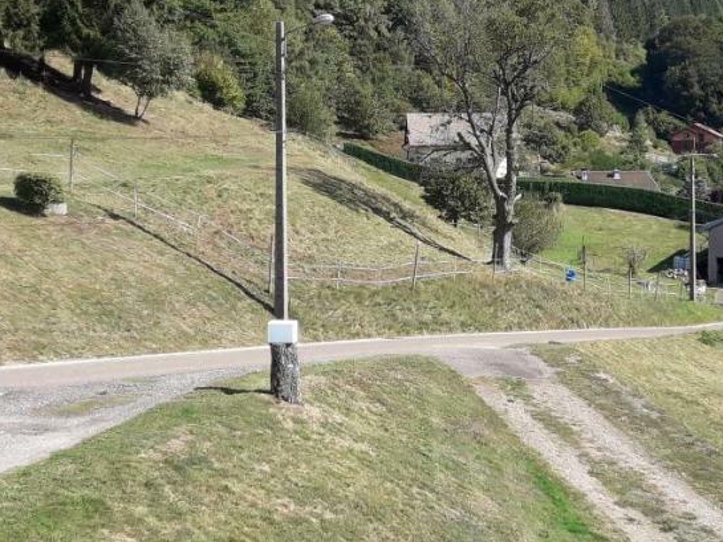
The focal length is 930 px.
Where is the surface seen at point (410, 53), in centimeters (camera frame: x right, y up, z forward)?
(237, 1045, 4362)

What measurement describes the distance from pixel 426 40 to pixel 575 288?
1291 centimetres

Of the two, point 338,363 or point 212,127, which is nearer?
point 338,363

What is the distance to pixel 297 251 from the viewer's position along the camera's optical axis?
36539 mm

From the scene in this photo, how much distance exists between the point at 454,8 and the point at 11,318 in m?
24.7

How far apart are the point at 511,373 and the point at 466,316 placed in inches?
291

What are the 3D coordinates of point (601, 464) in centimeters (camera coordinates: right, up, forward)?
(553, -442, 2149)

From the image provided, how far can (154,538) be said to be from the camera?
12076mm

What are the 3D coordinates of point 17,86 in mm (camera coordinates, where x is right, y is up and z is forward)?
(-19231, 10398, 52053)

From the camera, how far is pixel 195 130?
5722 centimetres

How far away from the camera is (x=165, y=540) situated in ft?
39.8

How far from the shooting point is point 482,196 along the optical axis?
50.0 m

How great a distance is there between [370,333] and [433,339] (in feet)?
7.16

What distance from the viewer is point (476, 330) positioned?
34.6m

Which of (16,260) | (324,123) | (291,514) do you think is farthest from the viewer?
(324,123)

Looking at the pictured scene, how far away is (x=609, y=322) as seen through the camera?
38641mm

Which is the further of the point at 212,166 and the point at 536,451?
the point at 212,166

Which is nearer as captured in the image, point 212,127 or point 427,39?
point 427,39

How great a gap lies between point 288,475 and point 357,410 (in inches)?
178

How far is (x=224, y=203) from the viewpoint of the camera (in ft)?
127

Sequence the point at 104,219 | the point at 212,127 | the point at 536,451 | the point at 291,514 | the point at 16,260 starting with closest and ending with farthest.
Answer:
the point at 291,514 < the point at 536,451 < the point at 16,260 < the point at 104,219 < the point at 212,127

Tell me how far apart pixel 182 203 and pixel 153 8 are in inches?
954

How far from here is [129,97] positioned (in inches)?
2357
